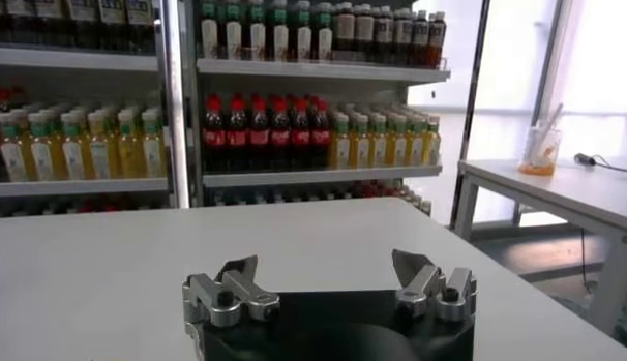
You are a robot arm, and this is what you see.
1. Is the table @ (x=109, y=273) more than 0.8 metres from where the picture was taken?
no
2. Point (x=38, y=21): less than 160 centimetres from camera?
yes
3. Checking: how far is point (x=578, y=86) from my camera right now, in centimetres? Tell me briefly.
The z-distance from the camera to point (x=578, y=86) is 222.2 centimetres.
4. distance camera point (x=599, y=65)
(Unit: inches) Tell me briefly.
The camera is separated from point (x=599, y=65) by 87.2 inches.
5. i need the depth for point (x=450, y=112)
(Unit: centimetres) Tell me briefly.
From the viewpoint of this photo, point (x=450, y=112) is 190.9 centimetres away.
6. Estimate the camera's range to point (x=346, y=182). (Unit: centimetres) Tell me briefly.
In this image, the depth of point (x=346, y=182) is roughly 144.9 centimetres.
